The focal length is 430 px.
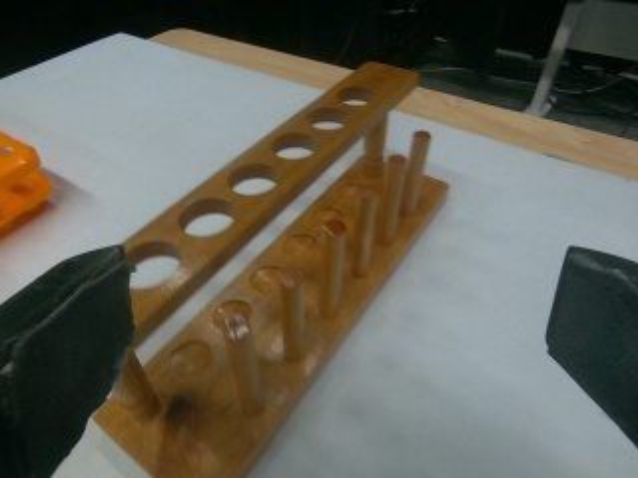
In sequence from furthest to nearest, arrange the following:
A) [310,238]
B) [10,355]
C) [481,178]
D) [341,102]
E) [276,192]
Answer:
1. [481,178]
2. [310,238]
3. [341,102]
4. [276,192]
5. [10,355]

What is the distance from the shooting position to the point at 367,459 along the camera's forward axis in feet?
0.61

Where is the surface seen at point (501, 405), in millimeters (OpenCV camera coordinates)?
(83, 76, 202)

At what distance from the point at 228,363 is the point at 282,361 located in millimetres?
25

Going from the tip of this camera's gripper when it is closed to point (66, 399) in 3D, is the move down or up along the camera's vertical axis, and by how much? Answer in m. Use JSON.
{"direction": "down", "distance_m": 0.018}

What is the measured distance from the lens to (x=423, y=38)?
1.94m

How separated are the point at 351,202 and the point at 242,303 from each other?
102mm

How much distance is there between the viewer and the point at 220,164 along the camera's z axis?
343 mm

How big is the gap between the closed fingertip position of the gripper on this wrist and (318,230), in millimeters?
154

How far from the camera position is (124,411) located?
0.18 metres

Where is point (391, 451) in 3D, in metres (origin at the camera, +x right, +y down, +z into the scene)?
(0.031, 0.091, 0.188)

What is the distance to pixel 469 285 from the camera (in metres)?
0.25

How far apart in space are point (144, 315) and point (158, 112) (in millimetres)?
326

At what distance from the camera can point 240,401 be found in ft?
0.59

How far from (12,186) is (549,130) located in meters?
0.45

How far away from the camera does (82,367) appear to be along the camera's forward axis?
6.8 centimetres

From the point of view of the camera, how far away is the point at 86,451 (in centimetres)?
18.6

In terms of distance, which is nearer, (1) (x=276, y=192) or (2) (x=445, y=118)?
(1) (x=276, y=192)

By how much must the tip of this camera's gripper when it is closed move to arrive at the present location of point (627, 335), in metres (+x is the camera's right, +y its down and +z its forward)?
(0.047, 0.009, -0.040)

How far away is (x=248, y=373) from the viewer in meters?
0.16

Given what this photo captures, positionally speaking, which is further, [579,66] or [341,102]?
[579,66]

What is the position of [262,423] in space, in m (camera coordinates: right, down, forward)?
(-0.024, 0.078, 0.181)

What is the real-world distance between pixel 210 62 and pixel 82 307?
1.588 ft

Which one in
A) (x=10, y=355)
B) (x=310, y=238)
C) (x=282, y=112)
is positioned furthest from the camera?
(x=282, y=112)

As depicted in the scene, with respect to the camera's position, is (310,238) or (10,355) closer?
(10,355)

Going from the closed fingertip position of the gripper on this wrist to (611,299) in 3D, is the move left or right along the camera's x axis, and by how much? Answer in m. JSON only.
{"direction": "right", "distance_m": 0.047}

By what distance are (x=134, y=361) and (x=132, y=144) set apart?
0.26 metres
